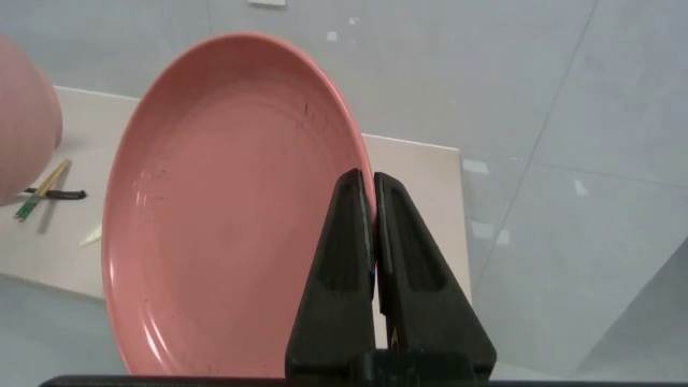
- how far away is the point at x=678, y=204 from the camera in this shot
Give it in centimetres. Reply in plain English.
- Looks like 79.9 centimeters.
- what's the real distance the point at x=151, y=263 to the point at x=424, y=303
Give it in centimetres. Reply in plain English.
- Just about 15.8 centimeters.
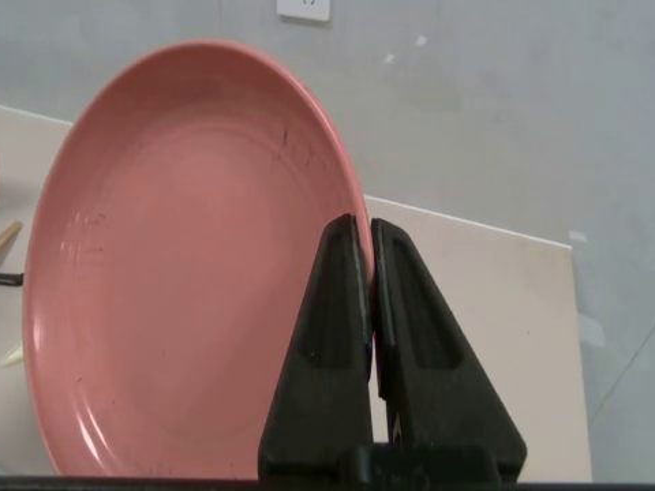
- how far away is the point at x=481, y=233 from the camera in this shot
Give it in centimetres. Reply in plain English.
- Looks like 74.9 centimeters.
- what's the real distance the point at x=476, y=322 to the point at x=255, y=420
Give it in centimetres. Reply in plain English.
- Just about 52.1 centimeters.
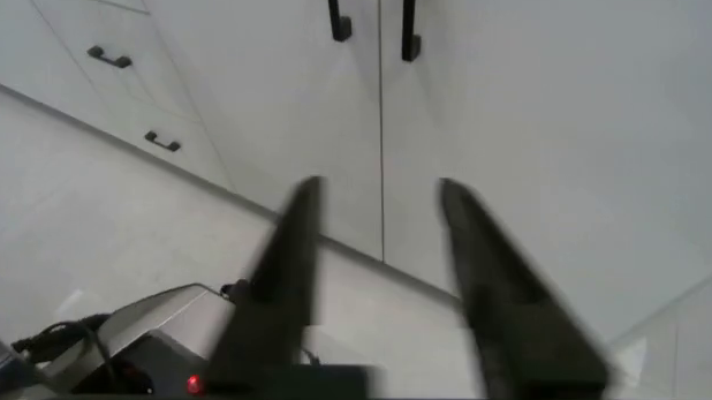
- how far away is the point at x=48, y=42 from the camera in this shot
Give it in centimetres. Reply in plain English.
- Looks like 84.6 centimeters.
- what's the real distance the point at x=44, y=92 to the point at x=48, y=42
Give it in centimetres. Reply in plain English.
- Just about 39.7 centimeters.
